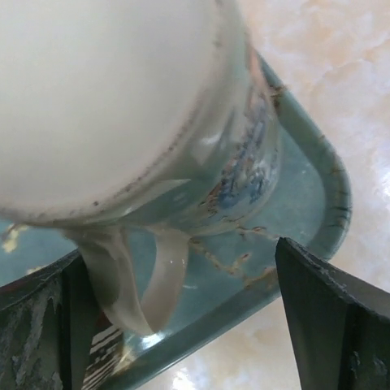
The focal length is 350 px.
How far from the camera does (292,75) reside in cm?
19.8

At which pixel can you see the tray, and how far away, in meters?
(337, 196), 0.176 meters

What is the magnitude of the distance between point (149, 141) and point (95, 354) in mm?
158

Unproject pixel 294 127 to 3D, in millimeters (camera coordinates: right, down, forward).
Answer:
(53, -36, 187)

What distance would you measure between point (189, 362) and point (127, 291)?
12.0cm

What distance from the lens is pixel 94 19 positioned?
6.8 cm

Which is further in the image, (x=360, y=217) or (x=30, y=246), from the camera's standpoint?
(x=30, y=246)

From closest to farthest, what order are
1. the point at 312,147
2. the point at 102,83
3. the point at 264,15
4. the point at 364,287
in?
the point at 102,83 → the point at 364,287 → the point at 312,147 → the point at 264,15

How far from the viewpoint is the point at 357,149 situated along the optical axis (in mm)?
187

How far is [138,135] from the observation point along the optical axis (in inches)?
2.58

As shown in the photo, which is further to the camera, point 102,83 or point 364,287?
point 364,287

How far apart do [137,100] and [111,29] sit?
0.01m

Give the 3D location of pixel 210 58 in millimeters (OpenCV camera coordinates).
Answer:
(3, -25, 65)

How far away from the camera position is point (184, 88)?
6.5cm

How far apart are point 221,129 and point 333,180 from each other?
0.12 meters

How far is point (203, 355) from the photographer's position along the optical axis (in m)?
0.20

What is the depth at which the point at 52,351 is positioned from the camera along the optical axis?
3.65 inches

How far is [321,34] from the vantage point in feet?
0.64
